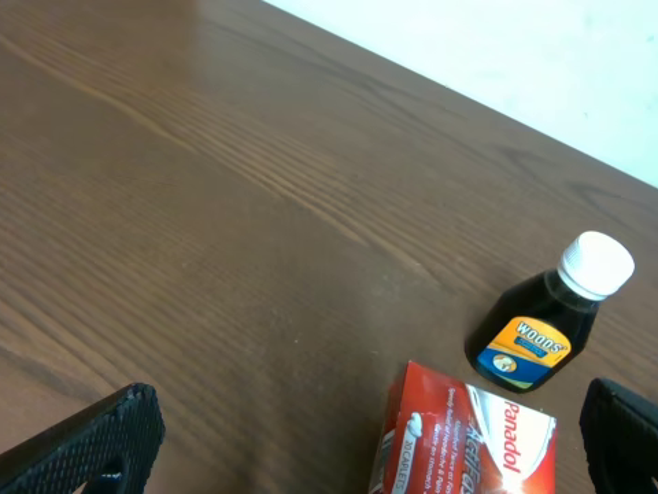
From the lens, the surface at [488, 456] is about 20.7 cm away.
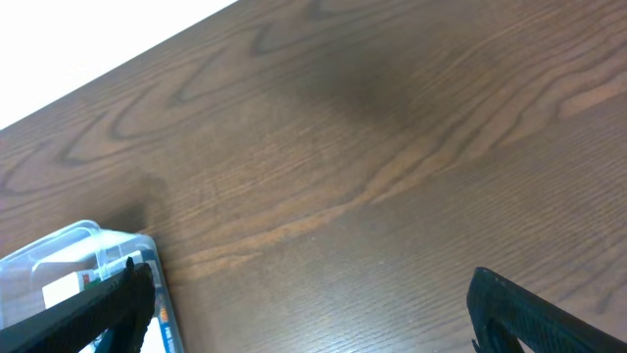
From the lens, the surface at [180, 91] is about 45.1 cm away.
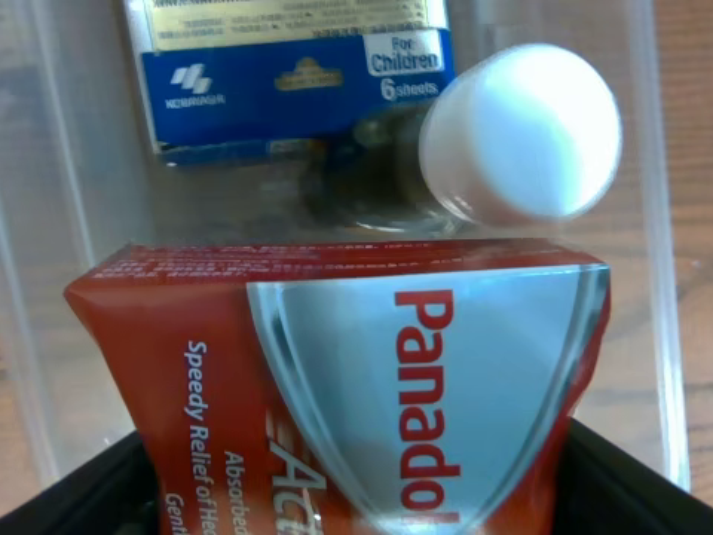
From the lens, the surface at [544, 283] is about 6.7 cm away.
